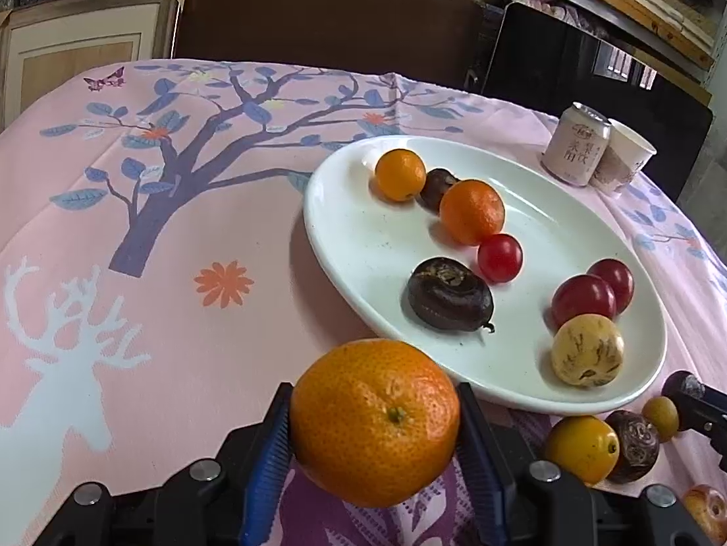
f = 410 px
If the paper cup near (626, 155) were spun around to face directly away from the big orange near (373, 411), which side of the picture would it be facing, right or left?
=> right
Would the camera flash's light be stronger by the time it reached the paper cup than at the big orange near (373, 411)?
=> no
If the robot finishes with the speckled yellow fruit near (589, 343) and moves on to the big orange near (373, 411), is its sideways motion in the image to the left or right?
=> left
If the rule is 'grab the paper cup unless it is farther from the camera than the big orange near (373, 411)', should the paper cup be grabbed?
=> no
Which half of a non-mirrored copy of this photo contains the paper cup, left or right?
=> right
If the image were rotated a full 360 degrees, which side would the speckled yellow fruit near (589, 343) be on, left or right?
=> right
